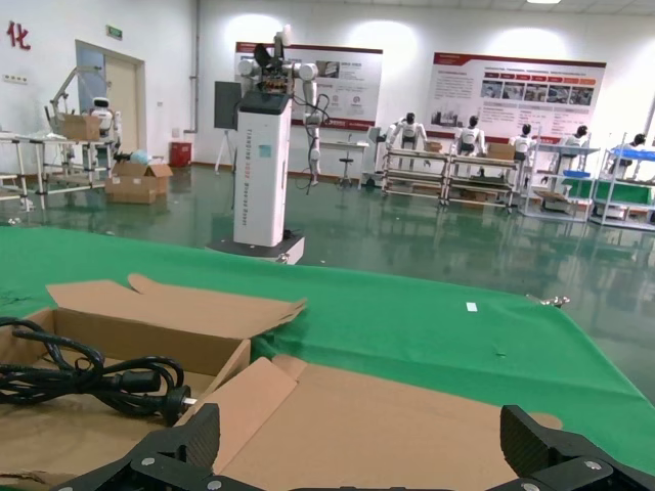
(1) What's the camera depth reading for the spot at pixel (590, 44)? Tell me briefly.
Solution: About 5.82 m.
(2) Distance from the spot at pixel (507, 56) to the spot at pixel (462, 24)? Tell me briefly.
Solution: Just about 0.84 m.
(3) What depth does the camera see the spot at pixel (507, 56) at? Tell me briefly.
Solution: Maybe 6.00 m.
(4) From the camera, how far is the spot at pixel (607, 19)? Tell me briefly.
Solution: Maybe 5.73 m.
